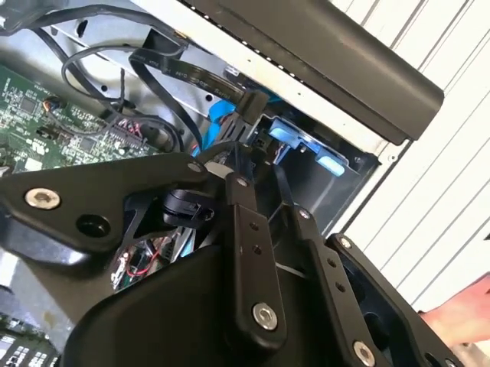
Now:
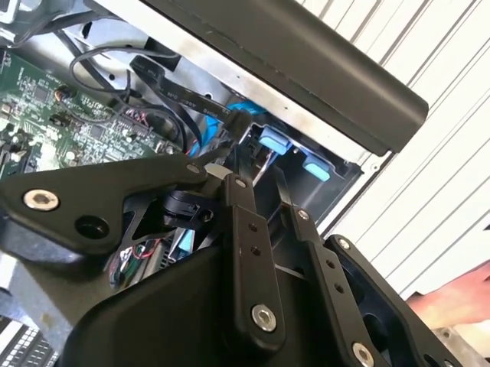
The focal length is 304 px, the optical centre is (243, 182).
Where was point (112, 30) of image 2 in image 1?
[109, 29]
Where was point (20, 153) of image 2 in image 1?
[2, 168]
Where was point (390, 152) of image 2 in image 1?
[408, 140]
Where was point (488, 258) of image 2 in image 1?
[487, 270]
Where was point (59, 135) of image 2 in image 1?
[46, 149]
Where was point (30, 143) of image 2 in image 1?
[14, 158]
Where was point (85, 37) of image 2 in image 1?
[80, 36]
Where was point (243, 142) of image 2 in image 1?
[250, 138]
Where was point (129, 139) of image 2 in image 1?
[121, 151]
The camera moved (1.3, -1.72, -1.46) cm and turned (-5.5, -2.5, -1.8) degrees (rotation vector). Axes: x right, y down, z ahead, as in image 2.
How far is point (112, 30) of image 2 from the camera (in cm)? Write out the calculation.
Match in image 1: (109, 29)
Lens distortion: small
With the camera's turn undone = (109, 29) rotated by (5.5, 2.5, 1.8) degrees = (123, -10)
Parallax in y = -10 - 30 = -40 px
Pixels from centre = -10 - 182 = -192 px
Depth = (focal length * move down - pixels from centre * move ahead) / parallax = (304 * (-1.72) - (-192) * (-1.46)) / (-40) = (-522.88 - 280.32) / (-40) = -803.2 / (-40) = 20.1 cm
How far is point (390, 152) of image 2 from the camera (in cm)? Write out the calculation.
Match in image 1: (408, 140)
Lens distortion: small
With the camera's turn undone = (408, 140) rotated by (5.5, 2.5, 1.8) degrees = (431, 114)
Parallax in x = 431 - 390 = 41 px
Pixels from centre = 431 - 243 = 188 px
Depth = (focal length * move right - pixels from centre * move ahead) / parallax = (304 * 1.3 - 188 * (-1.46)) / 41 = (395.2 - (-274.48)) / 41 = 669.68 / 41 = 16.3 cm
